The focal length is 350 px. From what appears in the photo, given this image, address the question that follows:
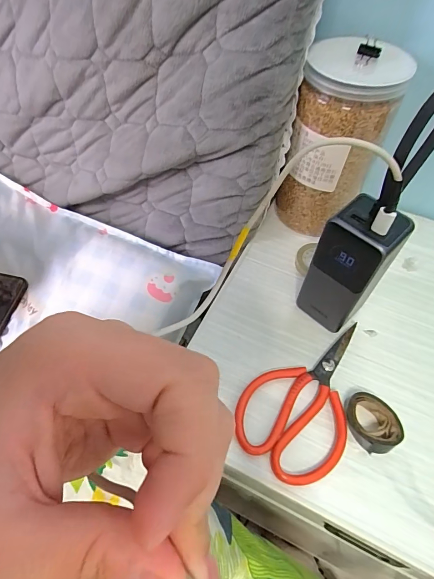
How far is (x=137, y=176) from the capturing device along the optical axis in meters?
0.411

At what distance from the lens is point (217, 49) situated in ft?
1.044

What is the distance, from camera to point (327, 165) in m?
0.365

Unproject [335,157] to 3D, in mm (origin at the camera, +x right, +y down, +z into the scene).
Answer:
(117, -131, 355)

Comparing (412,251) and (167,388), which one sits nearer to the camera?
(167,388)

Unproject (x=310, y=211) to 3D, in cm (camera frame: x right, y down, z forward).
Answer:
(11.0, -9.1, 42.0)

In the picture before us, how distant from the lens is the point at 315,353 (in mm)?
356

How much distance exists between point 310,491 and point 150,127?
15.09 inches

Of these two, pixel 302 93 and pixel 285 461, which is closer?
pixel 285 461

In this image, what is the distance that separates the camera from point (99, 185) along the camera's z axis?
451mm

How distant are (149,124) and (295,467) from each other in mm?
367

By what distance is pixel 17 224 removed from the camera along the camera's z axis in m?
0.488

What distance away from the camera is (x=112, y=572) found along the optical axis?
92mm

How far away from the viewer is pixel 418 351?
0.366 metres

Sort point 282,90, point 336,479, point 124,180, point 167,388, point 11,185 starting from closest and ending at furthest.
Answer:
1. point 167,388
2. point 336,479
3. point 282,90
4. point 124,180
5. point 11,185

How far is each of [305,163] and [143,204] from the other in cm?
21.1

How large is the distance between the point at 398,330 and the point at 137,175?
33.6 cm

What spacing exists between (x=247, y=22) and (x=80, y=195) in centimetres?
29.3

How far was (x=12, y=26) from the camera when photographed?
403 mm

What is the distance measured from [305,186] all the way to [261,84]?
0.395 feet

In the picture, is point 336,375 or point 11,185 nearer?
point 336,375

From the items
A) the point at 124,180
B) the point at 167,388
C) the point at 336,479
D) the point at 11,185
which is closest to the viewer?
the point at 167,388

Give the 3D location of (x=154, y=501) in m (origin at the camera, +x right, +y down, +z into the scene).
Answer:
(-0.015, 0.051, 0.084)
